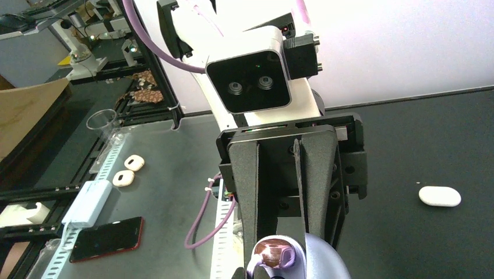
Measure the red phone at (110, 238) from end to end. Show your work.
Actual span ≈ 15.8 cm
Endpoints: (74, 247), (141, 231)
Apparent span = √((141 - 74)² + (247 - 231)²) = 69 px
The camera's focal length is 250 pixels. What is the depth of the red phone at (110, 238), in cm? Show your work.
Distance from the camera = focal length · actual span / apparent span = 250 · 15.8 / 69 = 57.2 cm
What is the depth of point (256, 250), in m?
0.111
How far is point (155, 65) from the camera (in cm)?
70.8
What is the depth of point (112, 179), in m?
0.697
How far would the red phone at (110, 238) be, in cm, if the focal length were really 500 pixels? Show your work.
Distance from the camera = focal length · actual span / apparent span = 500 · 15.8 / 69 = 114.5 cm
